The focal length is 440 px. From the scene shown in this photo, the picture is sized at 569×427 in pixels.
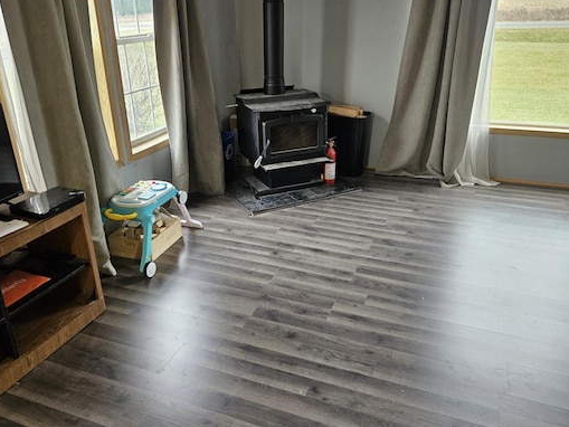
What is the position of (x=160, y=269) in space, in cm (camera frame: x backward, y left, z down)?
(-277, 78, 35)

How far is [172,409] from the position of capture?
1.78 meters

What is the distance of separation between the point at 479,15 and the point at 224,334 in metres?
3.26

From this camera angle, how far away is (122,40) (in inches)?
122

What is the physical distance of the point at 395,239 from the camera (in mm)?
3095

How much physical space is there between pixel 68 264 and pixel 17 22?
121 cm

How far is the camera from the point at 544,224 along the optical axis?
328 cm

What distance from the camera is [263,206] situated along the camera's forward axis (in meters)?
3.61

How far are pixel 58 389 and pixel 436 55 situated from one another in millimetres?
3656

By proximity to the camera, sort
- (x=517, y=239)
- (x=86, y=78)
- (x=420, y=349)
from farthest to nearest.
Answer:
(x=517, y=239) > (x=86, y=78) > (x=420, y=349)

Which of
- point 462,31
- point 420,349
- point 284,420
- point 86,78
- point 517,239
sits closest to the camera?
point 284,420

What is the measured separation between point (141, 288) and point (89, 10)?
1788 mm

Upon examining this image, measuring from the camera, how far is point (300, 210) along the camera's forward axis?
11.7 feet

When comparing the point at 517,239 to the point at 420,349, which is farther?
the point at 517,239

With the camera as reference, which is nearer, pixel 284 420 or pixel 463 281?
pixel 284 420

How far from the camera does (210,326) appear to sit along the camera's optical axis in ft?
7.35

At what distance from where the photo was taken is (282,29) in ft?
12.4

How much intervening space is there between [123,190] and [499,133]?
10.6 feet

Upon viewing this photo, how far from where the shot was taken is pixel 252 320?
2.30m

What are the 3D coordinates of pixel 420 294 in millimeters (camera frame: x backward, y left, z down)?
(-2484, -759, 450)

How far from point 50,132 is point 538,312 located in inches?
109

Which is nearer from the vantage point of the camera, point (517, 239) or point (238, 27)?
point (517, 239)

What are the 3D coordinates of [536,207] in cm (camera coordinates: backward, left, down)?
(-358, -203, -5)
